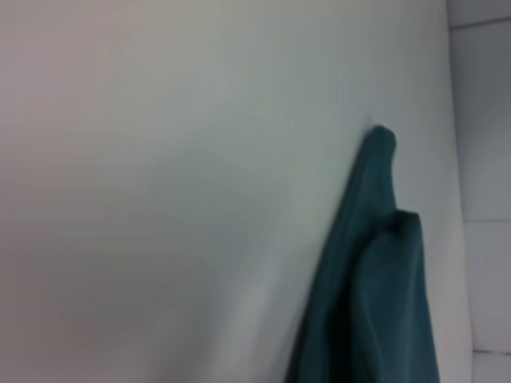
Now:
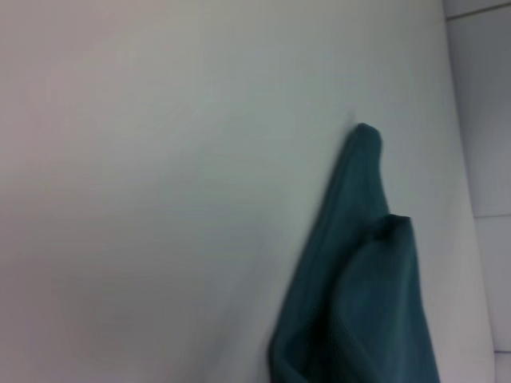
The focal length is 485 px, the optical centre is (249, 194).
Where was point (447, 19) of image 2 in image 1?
[451, 29]
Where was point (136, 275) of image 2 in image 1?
[214, 243]
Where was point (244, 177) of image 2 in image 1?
[288, 168]
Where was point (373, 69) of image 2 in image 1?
[387, 75]
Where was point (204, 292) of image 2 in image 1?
[257, 264]
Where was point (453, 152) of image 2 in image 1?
[448, 156]
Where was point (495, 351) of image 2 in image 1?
[474, 350]
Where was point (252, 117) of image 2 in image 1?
[296, 116]
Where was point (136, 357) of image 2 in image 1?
[212, 310]
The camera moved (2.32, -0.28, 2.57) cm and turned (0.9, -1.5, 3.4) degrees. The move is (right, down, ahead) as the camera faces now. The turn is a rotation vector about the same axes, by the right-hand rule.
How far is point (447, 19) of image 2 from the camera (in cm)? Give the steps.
In image 1: (451, 29)
Lens distortion: small
With the camera's turn undone = (451, 29) rotated by (-0.9, 1.5, -3.4) degrees = (455, 24)
Shift in x = 455 - 447 = 8 px, too small to triangulate
Estimated depth ≈ 80.0 cm
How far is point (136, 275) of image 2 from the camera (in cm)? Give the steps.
In image 1: (214, 243)
Lens distortion: small
With the camera's turn undone = (214, 243) rotated by (-0.9, 1.5, -3.4) degrees = (230, 252)
Shift in x = 230 - 136 = 94 px
Pixels from centre = 230 - 249 = -19 px
Depth = (focal length × move right - pixels from centre × move ahead) / shift = (485 × 2.32 - (-19) × 2.57) / 94 = (1125.2 - (-48.83)) / 94 = 1174.03 / 94 = 12.5 cm
